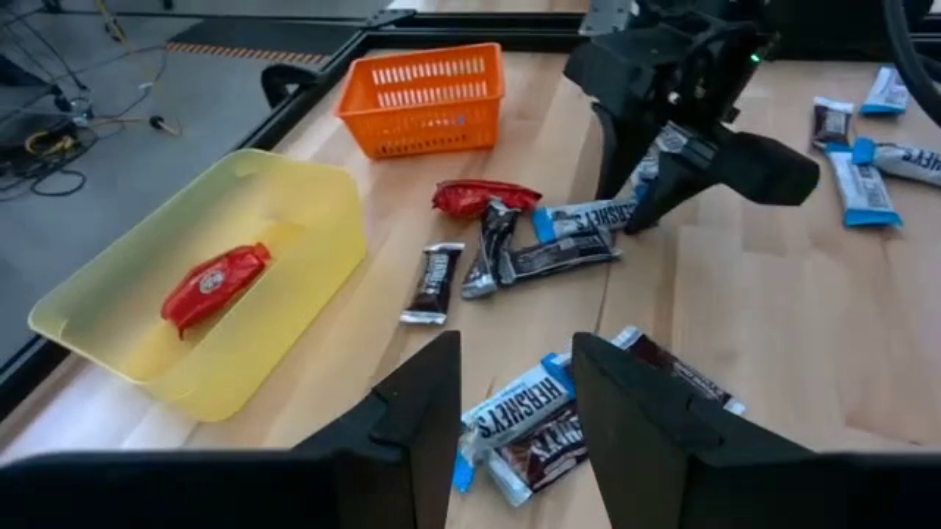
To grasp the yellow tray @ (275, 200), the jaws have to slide left.
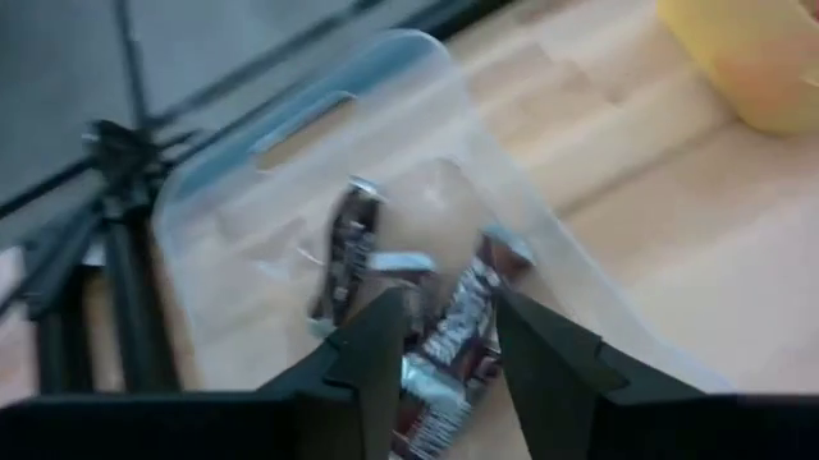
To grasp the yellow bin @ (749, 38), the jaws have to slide right.
